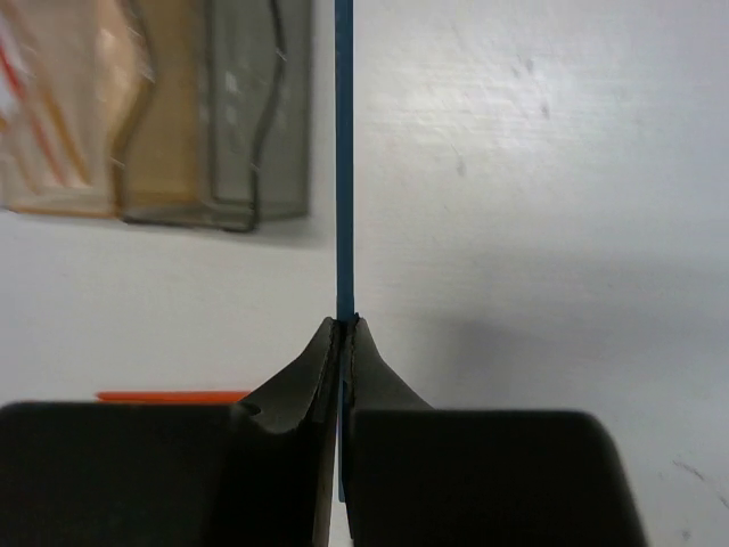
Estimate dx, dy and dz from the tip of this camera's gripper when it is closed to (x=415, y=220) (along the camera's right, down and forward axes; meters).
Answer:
(0.033, -0.049, 0.089)

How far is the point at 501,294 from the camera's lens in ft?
0.761

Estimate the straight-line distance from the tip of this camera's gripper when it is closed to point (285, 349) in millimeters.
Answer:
139

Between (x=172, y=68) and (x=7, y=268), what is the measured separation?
0.227 m

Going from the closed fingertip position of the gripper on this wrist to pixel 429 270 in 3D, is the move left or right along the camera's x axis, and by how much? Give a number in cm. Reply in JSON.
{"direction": "right", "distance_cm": 4.1}

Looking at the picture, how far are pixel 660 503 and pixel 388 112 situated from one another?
9.67 inches

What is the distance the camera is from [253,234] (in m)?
0.270

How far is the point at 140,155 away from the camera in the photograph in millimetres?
227

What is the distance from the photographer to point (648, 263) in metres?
0.209

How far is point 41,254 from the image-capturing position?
1.078 feet

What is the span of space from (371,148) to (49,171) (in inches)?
9.01

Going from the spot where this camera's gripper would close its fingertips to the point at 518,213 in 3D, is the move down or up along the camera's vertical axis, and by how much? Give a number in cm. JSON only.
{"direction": "up", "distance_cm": 5.0}

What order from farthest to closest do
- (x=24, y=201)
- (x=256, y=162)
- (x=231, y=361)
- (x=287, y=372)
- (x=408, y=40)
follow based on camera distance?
(x=24, y=201)
(x=231, y=361)
(x=256, y=162)
(x=408, y=40)
(x=287, y=372)

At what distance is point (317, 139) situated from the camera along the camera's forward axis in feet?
0.809

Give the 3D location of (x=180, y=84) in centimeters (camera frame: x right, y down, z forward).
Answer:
(-10.2, -10.8, 24.5)

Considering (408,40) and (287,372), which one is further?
(408,40)

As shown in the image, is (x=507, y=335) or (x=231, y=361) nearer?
(x=507, y=335)

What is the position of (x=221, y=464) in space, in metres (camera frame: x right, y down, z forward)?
(-0.010, 0.013, 0.032)

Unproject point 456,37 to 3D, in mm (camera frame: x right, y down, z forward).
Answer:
(44, -119, 216)

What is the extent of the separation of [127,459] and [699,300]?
24.5cm

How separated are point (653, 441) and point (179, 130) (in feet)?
0.986

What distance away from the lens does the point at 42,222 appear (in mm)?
322

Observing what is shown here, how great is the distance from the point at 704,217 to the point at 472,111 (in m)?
0.116

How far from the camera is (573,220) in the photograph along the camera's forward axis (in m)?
0.215

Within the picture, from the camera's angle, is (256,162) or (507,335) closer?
(507,335)

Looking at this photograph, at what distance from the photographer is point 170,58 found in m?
0.237

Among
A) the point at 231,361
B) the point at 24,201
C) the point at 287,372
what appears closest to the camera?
the point at 287,372
